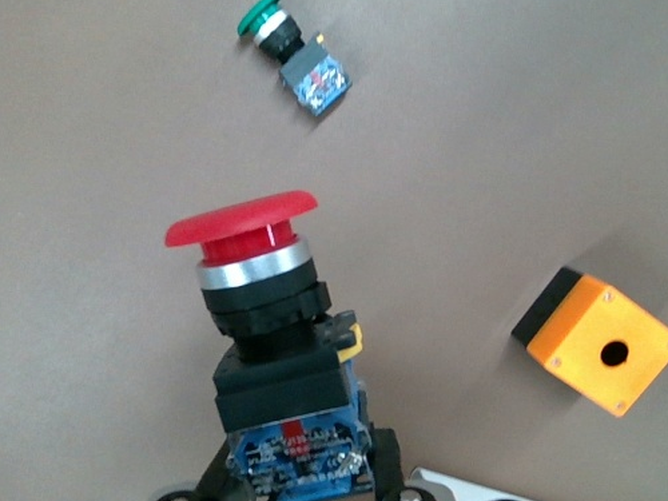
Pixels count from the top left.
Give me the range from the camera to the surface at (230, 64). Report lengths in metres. 0.365m
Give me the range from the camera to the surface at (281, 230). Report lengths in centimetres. 12.8cm
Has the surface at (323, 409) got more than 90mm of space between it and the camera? Yes
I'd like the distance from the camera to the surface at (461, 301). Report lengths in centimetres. 41.1cm
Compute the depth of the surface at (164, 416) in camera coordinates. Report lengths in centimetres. 41.7cm
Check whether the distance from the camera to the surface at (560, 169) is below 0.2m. No
